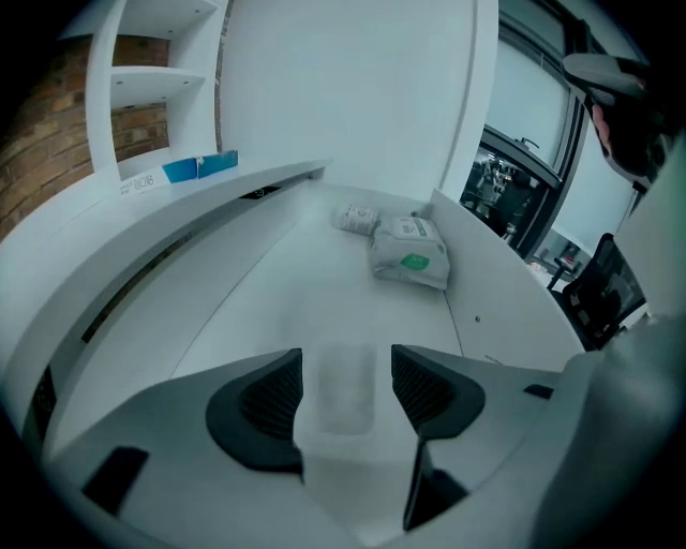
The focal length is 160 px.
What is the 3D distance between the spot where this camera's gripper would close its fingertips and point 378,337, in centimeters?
4.9

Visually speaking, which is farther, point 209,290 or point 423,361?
point 209,290

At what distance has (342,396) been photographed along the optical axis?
0.108 metres

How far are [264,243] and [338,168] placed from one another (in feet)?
1.714

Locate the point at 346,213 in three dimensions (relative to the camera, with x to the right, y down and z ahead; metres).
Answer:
(0.004, -0.112, 0.296)

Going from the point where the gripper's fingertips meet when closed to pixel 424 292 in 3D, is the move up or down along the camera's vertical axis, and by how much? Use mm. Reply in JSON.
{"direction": "up", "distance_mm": 28}

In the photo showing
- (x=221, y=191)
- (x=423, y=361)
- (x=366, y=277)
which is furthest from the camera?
(x=366, y=277)

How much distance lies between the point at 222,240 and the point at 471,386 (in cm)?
21.7

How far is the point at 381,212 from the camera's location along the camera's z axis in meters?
0.320

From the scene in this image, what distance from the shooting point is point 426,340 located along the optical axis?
15.0cm

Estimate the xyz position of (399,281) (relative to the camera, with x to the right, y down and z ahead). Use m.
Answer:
(0.075, 0.011, 0.215)

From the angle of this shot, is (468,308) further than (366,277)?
No

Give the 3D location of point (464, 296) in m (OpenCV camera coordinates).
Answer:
(0.140, 0.027, 0.162)

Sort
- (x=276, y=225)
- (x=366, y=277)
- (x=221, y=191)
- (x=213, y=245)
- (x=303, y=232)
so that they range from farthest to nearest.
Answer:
(x=303, y=232) → (x=276, y=225) → (x=366, y=277) → (x=213, y=245) → (x=221, y=191)

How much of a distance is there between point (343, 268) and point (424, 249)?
0.370 ft

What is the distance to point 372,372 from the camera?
12.4 centimetres

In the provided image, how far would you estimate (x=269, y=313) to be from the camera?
6.28 inches

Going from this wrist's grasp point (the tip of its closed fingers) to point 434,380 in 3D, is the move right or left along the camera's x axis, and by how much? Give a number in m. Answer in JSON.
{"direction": "right", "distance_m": 0.029}

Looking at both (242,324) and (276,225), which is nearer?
(242,324)

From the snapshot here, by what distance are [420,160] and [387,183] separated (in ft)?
0.522

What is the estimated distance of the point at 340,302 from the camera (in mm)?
180

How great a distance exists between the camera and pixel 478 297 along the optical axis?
0.139 metres

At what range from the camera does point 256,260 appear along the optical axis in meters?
0.218

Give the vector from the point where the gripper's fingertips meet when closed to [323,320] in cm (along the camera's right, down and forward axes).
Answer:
(-3.0, -0.5, 5.1)

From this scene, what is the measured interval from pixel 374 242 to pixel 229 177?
18.6 centimetres

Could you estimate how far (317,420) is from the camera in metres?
0.093

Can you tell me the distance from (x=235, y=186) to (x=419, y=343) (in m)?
0.214
